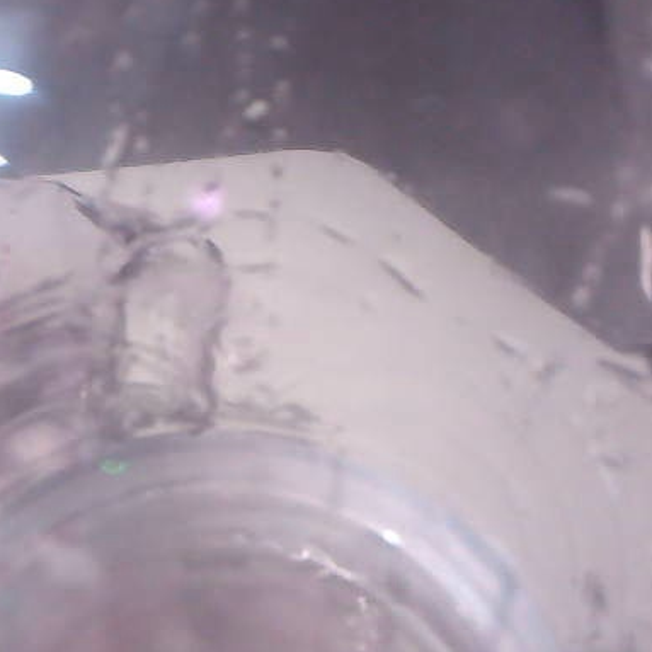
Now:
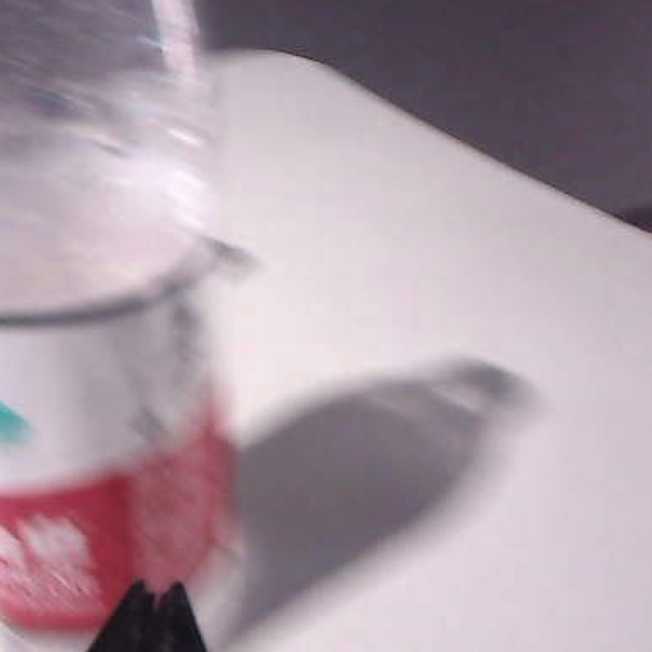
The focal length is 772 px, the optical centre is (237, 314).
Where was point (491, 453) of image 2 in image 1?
out of view
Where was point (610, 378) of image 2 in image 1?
out of view
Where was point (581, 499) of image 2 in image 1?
out of view
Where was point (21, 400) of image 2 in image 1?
out of view
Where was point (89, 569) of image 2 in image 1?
out of view
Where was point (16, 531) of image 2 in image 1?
out of view
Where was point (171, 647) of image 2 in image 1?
on the gripper
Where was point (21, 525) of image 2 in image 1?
out of view
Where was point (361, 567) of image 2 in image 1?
out of view
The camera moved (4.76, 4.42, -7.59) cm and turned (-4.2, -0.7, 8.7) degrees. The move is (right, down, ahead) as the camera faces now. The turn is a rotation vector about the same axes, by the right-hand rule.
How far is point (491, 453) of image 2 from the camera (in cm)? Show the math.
In image 1: out of view, so can't triangulate
Depth by eye ≈ 27.5 cm
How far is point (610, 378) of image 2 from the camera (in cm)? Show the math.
In image 1: out of view, so can't triangulate
Depth by eye ≈ 30.4 cm
